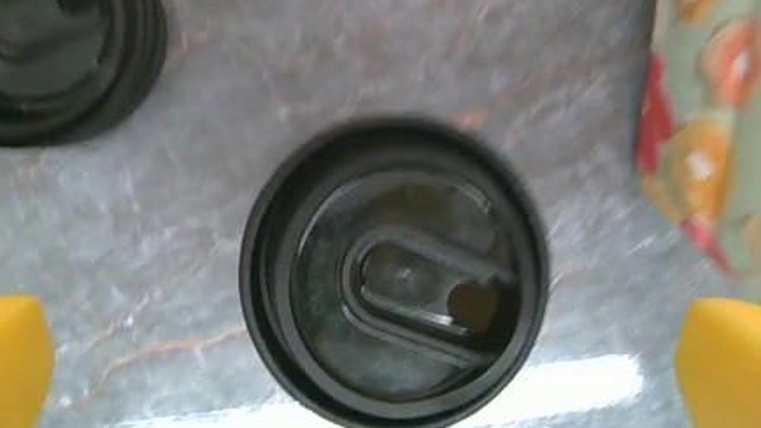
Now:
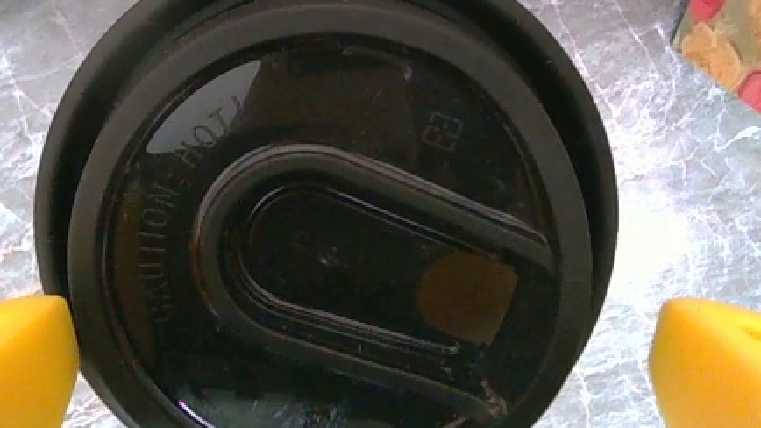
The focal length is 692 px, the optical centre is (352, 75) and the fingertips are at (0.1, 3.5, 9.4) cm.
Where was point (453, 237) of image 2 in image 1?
[466, 273]
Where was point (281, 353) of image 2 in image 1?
[378, 333]
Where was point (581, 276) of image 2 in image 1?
[531, 291]
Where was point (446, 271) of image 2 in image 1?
[462, 291]
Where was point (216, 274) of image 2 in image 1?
[349, 289]
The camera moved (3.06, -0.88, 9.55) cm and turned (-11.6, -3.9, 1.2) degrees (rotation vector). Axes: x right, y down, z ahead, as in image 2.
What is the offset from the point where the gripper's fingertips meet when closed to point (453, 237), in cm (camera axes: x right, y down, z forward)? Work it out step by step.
In image 1: (466, 273)
Lens distortion: small
Without the rotation = (466, 273) rotated by (11.6, 3.9, -1.2) degrees = (513, 127)
Shift in y = 127 - 237 = -110 px
Pixels from centre = 127 - 75 = 52 px
Depth = (focal length × move down - pixels from centre × move ahead) / shift = (692 × (-0.88) - 52 × 9.55) / (-110) = (-608.96 - 496.6) / (-110) = -1105.56 / (-110) = 10.1 cm
Right of the camera = (x - centre x) × depth / focal length = (453 - 352) × 10.1 / 692 = 1.5 cm
Down from the camera = (y - centre y) × depth / focal length = (237 - 75) × 10.1 / 692 = 2.4 cm
Offset = (right, down, depth) - fingertips = (1.5, 2.4, 10.1) - (0.1, 3.5, 9.4) = (1.4, -1.1, 0.7) cm
Between the fingers? maybe
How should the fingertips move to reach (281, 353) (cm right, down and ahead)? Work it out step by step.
In image 1: (378, 333)
Lens distortion: small
Without the rotation = (378, 333) rotated by (11.6, 3.9, -1.2) degrees = (427, 182)
Shift in y = 182 - 353 = -171 px
Pixels from centre = 182 - 75 = 107 px
Depth = (focal length × move down - pixels from centre × move ahead) / shift = (692 × (-0.88) - 107 × 9.55) / (-171) = (-608.96 - 1021.85) / (-171) = -1630.81 / (-171) = 9.5 cm
Right of the camera = (x - centre x) × depth / focal length = (281 - 352) × 9.5 / 692 = -1.0 cm
Down from the camera = (y - centre y) × depth / focal length = (353 - 75) × 9.5 / 692 = 3.8 cm
Offset = (right, down, depth) - fingertips = (-1.0, 3.8, 9.5) - (0.1, 3.5, 9.4) = (-1.1, 0.3, 0.1) cm
Between the fingers? yes
